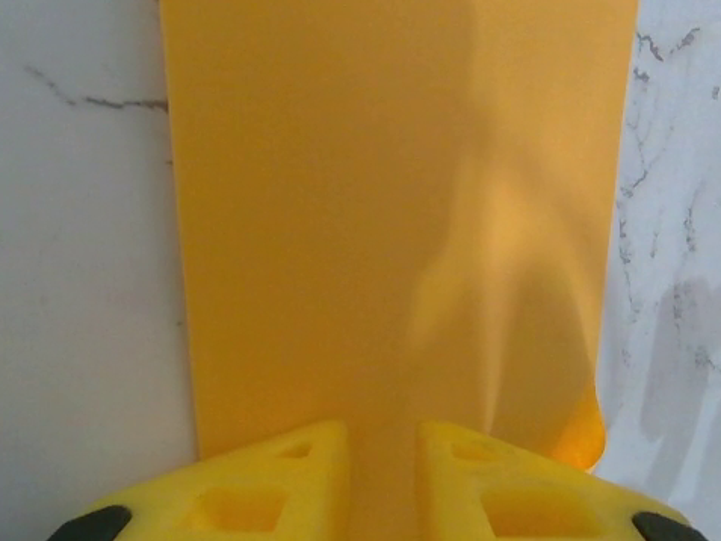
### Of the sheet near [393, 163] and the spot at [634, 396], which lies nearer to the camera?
The sheet near [393, 163].

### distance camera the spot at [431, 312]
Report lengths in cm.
Approx. 9.9 centimetres.

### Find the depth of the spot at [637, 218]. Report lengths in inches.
Approx. 5.4 inches.

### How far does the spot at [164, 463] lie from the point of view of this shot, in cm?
Approx. 7.5 centimetres.

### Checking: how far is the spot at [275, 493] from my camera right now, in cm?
Approx. 6.9 centimetres.

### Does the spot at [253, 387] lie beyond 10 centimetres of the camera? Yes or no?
No.

